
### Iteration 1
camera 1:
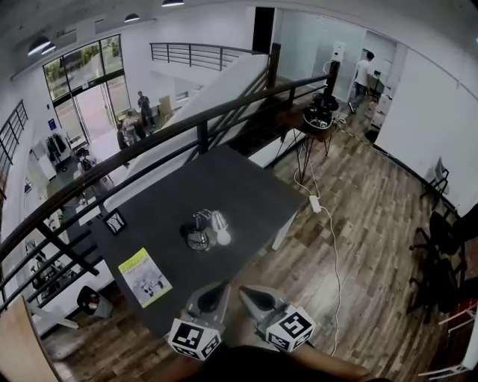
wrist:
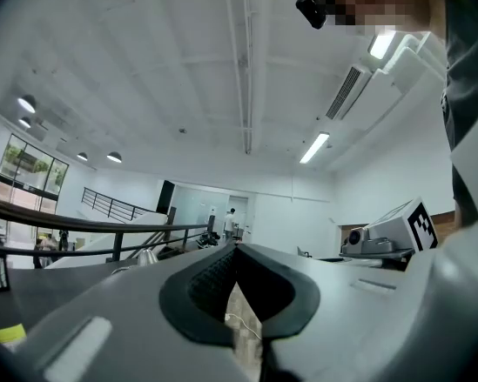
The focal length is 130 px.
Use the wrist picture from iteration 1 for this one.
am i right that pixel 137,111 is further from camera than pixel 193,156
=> No.
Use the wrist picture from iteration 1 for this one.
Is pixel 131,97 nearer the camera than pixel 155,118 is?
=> Yes.

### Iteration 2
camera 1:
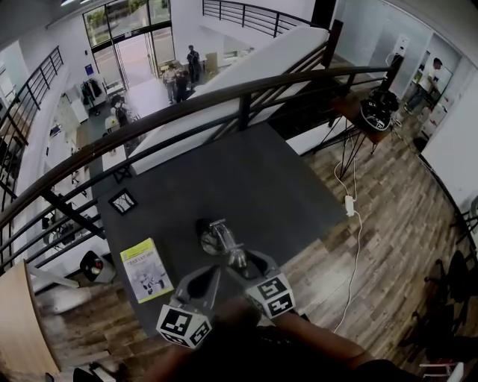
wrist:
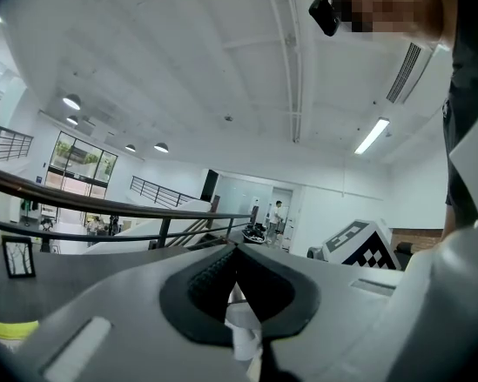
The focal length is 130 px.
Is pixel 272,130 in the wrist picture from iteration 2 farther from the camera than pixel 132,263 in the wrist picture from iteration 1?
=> Yes.
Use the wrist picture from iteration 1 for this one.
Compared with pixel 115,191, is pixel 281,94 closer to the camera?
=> Yes.
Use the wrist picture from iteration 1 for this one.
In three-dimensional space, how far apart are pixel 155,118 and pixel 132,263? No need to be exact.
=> Approx. 382 centimetres.
